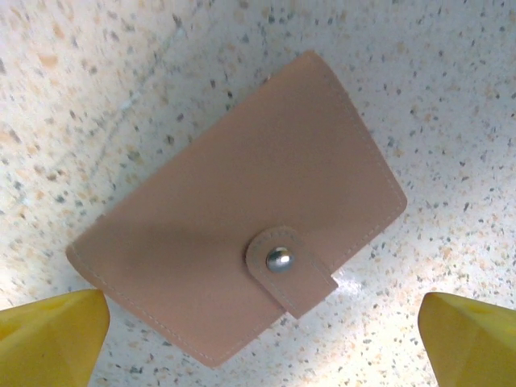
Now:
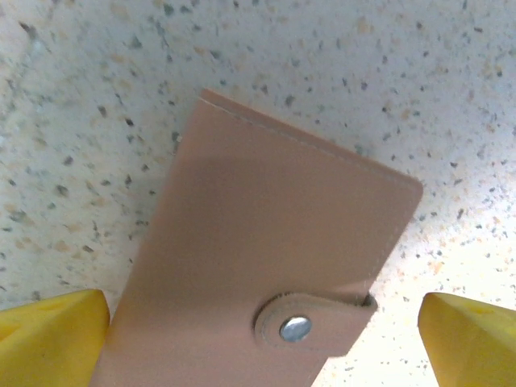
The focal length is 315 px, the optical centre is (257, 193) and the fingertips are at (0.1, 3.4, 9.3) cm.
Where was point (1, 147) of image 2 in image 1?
[136, 100]
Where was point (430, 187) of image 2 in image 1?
[443, 179]
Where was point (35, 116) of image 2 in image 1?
[165, 80]
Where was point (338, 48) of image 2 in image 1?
[382, 61]
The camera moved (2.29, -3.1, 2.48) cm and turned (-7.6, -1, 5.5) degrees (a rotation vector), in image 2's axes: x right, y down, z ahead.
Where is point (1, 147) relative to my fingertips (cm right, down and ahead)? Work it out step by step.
Match in image 1: (136, 100)
Lens distortion: small
Without the rotation = (136, 100) rotated by (7.6, 1, -5.5) degrees = (126, 66)
Parallax in x = 126 - 1 = 125 px
Pixels from centre = 126 - 257 = -131 px
Depth = (focal length × move right - pixels from centre × move ahead) / parallax = (315 × 2.29 - (-131) × 2.48) / 125 = (721.35 - (-324.88)) / 125 = 1046.23 / 125 = 8.4 cm
Right of the camera = (x - centre x) × depth / focal length = (1 - 257) × 8.4 / 315 = -6.8 cm
Down from the camera = (y - centre y) × depth / focal length = (147 - 193) × 8.4 / 315 = -1.2 cm
Offset = (right, down, depth) - fingertips = (-6.8, -1.2, 8.4) - (0.1, 3.4, 9.3) = (-6.9, -4.6, -0.9) cm
Would the fingertips close on that exact spot? no
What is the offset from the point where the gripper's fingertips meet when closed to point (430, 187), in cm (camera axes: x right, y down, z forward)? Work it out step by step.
Match in image 1: (443, 179)
Lens distortion: small
Without the rotation = (443, 179) rotated by (7.6, 1, -5.5) degrees = (450, 118)
Parallax in y = 118 - 187 = -69 px
Pixels from centre = 118 - 193 = -75 px
Depth = (focal length × move down - pixels from centre × move ahead) / parallax = (315 × (-3.1) - (-75) × 2.48) / (-69) = (-976.5 - (-186)) / (-69) = -790.5 / (-69) = 11.5 cm
Right of the camera = (x - centre x) × depth / focal length = (430 - 257) × 11.5 / 315 = 6.3 cm
Down from the camera = (y - centre y) × depth / focal length = (187 - 193) × 11.5 / 315 = -0.2 cm
Offset = (right, down, depth) - fingertips = (6.3, -0.2, 11.5) - (0.1, 3.4, 9.3) = (6.2, -3.6, 2.2) cm
Would the fingertips close on that exact spot? no
